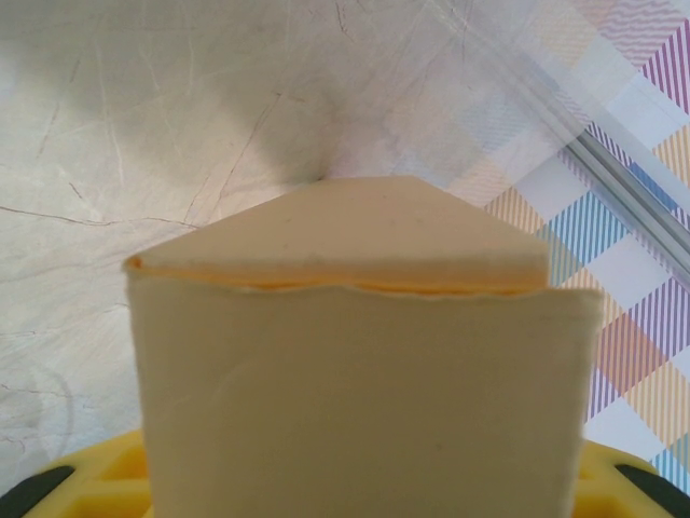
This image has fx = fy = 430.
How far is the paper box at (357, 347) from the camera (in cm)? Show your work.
True span ≈ 5.3 cm
Endpoints: (135, 347), (594, 347)
Span in the image = 594 - 135 = 459 px
Depth = focal length * true span / span in the image = 430 * 5.3 / 459 = 5.0 cm
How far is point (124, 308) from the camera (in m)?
0.164
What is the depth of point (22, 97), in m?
0.073
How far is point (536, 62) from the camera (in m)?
0.227
